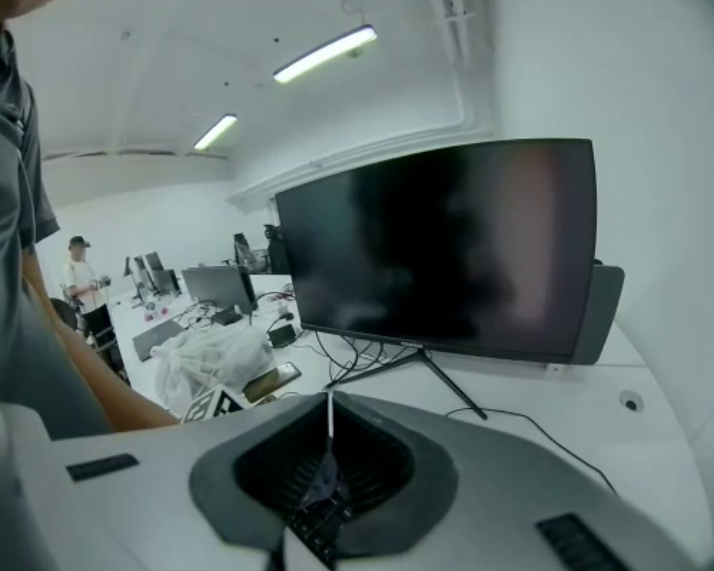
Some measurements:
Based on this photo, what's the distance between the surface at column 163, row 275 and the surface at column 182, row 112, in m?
2.738 m
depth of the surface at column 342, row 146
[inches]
113.5 in
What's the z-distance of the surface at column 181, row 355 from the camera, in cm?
41.4 cm
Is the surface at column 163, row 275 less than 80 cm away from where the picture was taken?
no
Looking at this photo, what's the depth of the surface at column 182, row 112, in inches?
82.4 in
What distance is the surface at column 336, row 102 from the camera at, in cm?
261.3 cm
